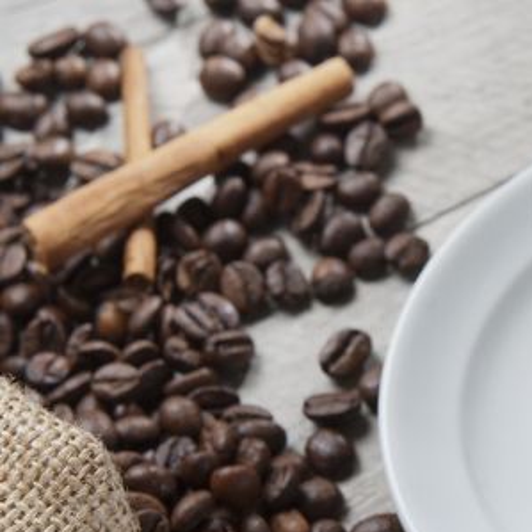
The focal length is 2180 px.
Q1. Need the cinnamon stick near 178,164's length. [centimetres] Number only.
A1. 8.4

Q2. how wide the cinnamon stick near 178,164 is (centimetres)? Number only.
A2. 1.0

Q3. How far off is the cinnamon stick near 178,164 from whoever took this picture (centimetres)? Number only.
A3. 50.3

